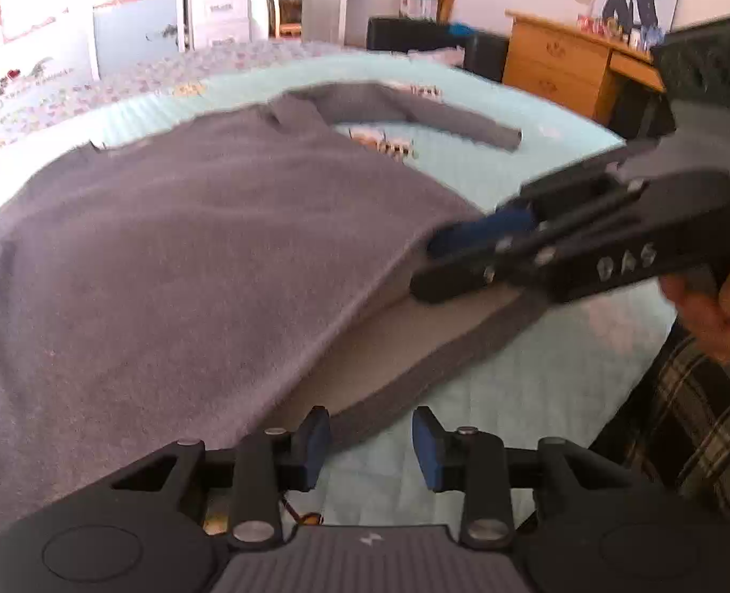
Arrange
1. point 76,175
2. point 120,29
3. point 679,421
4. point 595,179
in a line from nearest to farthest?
1. point 595,179
2. point 679,421
3. point 76,175
4. point 120,29

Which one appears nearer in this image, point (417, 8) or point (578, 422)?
point (578, 422)

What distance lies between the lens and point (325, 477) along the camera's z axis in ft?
0.50

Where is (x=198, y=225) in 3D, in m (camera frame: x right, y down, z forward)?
(-0.118, -0.051, 0.264)

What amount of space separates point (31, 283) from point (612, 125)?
1.63m

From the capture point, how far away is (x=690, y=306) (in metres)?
0.14

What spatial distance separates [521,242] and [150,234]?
245mm

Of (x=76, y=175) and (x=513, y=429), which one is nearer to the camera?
(x=513, y=429)

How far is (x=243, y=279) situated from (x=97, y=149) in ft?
1.20

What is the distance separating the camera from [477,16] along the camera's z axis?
5.752 feet

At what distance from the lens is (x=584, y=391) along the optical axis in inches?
7.58

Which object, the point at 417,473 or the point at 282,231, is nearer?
the point at 417,473

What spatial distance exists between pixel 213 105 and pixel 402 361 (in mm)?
584

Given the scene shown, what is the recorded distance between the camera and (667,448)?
0.621ft

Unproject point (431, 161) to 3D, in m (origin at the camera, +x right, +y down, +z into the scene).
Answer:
(0.068, -0.140, 0.392)

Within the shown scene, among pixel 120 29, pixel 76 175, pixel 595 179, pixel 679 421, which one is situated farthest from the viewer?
pixel 120 29

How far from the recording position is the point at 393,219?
0.924 feet

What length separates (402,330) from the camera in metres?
0.20

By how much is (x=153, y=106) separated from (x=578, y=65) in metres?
1.27

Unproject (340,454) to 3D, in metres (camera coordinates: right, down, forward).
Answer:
(-0.011, 0.067, 0.161)

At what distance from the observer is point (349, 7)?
2.32 meters

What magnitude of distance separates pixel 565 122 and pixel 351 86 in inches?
15.58

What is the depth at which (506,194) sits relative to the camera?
0.35 meters
